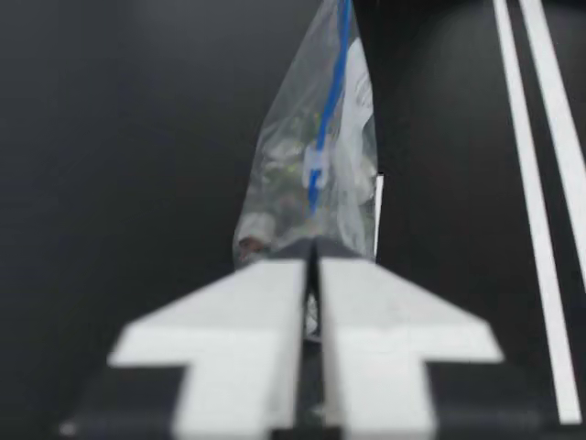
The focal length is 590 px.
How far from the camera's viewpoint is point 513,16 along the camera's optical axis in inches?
22.18

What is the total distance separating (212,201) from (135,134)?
87mm

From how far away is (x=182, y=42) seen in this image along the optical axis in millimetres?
497

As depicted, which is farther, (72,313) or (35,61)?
(35,61)

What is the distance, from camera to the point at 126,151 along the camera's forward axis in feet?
1.331

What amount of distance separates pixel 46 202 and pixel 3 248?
0.134 ft

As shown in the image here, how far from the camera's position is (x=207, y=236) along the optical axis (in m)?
0.361

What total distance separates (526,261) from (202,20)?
1.131 feet

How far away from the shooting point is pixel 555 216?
1.291 ft

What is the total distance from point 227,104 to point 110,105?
8.7 centimetres

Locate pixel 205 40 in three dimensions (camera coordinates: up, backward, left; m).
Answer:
(0.151, -0.501, 0.091)

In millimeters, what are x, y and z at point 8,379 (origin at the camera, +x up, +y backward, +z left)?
(-82, -293, 152)

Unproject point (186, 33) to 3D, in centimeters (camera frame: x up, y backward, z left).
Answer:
(15.9, -50.7, 10.8)

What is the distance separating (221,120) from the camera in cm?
43.4

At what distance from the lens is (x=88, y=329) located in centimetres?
31.4

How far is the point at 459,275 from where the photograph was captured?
0.356 meters

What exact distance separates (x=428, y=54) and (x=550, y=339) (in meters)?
0.282

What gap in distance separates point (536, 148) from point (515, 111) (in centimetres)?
4.6

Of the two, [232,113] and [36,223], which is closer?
[36,223]

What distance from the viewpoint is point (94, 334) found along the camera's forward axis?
0.312 metres

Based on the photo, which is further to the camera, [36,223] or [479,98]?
[479,98]
